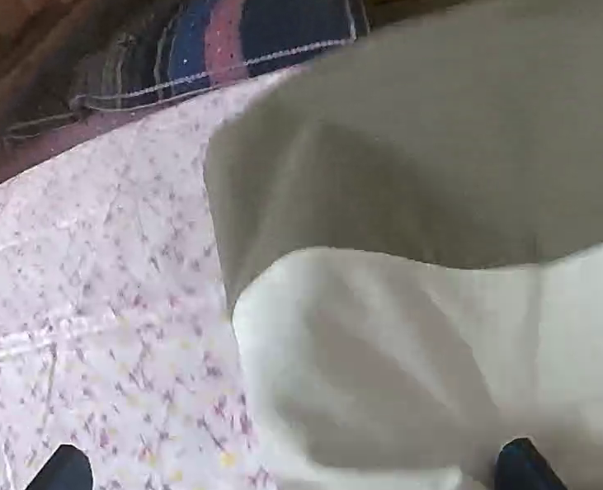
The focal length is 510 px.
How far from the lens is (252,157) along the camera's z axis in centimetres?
17.3

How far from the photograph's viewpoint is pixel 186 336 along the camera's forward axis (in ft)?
0.599

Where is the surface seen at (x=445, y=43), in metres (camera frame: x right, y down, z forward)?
(0.054, -0.077, 0.178)

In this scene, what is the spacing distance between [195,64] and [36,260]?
0.880m

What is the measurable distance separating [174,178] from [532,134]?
0.177 m

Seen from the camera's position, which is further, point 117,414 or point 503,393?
point 117,414

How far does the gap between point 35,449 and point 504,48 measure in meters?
0.235

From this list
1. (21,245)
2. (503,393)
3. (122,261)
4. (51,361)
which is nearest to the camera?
(503,393)

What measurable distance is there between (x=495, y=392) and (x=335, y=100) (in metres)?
0.113

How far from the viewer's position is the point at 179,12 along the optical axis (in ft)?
4.048

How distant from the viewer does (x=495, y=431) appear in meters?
0.114

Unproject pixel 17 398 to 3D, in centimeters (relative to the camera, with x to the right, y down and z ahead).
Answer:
(-12.4, 6.4, 19.1)

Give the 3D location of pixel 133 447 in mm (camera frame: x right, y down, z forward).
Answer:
(-57, 67, 156)

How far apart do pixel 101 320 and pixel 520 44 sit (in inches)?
7.93

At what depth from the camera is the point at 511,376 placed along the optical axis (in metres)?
0.123

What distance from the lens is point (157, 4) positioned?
1415 mm

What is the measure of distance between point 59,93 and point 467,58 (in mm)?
1249

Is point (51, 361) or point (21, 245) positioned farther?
point (21, 245)

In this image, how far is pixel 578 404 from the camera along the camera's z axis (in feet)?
0.377

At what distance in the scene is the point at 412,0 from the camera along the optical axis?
2.147 m

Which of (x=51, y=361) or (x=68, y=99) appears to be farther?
(x=68, y=99)

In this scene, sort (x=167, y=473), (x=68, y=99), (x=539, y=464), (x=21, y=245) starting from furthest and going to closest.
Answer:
1. (x=68, y=99)
2. (x=21, y=245)
3. (x=167, y=473)
4. (x=539, y=464)

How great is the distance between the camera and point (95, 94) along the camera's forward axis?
1.089 m
